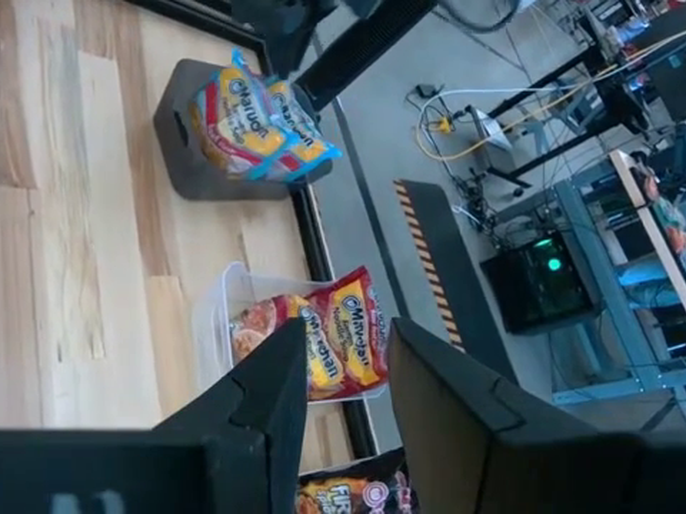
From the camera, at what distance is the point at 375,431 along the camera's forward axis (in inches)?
22.71

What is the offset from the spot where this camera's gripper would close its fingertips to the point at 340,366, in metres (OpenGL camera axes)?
(-0.005, -0.101, -0.395)

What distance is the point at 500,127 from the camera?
114.62 inches

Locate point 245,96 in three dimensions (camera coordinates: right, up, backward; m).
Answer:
(-0.106, 0.173, -0.485)

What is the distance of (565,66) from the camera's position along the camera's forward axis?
2.748 meters

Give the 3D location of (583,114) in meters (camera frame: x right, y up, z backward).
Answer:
(1.499, 0.891, -2.976)

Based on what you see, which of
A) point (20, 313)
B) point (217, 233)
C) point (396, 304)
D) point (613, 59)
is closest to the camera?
point (20, 313)

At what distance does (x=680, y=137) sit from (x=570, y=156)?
2.146 feet

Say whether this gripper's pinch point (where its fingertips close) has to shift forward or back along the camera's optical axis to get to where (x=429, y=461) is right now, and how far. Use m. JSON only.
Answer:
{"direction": "back", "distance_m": 0.031}

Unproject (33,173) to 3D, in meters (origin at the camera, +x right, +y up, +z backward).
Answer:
(-0.293, 0.079, -0.407)

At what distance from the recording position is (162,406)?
41.4cm

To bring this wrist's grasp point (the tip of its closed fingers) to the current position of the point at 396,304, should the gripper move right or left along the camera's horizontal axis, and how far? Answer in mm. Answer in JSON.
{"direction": "right", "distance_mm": 231}

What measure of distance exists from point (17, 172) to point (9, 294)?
120 millimetres

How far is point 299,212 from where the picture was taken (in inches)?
25.33

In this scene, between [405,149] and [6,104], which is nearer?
[6,104]

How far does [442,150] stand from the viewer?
272.1 cm

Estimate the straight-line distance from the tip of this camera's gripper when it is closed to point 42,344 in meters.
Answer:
0.362

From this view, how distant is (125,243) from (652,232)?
225.7cm

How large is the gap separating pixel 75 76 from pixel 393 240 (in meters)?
1.828

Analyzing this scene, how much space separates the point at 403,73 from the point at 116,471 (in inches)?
124.15

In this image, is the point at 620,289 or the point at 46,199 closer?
the point at 46,199

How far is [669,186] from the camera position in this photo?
2.349 metres

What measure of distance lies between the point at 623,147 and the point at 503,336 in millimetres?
1182

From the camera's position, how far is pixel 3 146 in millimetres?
396

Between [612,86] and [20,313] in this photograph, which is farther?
[612,86]

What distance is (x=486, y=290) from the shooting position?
2.635 m

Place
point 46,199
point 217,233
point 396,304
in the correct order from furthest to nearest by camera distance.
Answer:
point 396,304 → point 217,233 → point 46,199
